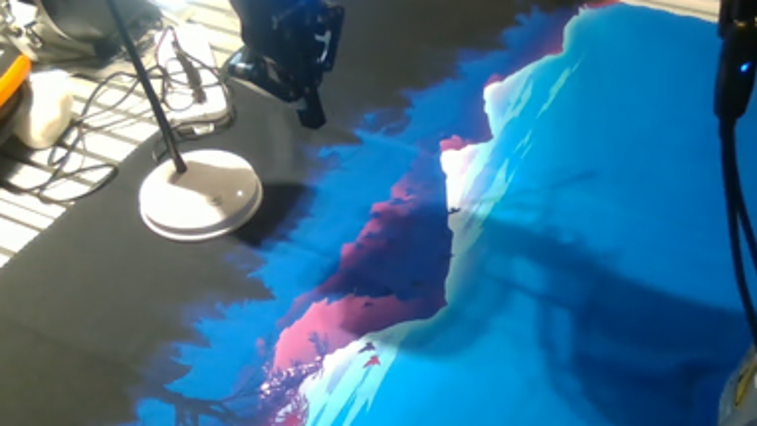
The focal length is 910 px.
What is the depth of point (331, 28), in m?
0.805
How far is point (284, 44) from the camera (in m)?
0.761
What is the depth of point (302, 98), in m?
0.810
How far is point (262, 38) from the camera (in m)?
0.746
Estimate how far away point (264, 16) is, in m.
0.740
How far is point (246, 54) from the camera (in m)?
0.749
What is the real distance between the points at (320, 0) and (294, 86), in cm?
7.5
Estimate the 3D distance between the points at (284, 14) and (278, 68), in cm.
5.1
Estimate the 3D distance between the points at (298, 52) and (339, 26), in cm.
5.7
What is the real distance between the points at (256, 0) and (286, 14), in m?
0.040
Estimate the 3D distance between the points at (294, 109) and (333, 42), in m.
0.069
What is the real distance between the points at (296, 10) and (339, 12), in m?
0.052
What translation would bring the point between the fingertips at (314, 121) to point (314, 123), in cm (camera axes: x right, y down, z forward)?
0.2, 0.5, -1.5
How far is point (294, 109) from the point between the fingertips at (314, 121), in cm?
2.7
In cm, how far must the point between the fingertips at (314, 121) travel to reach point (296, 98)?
4.2
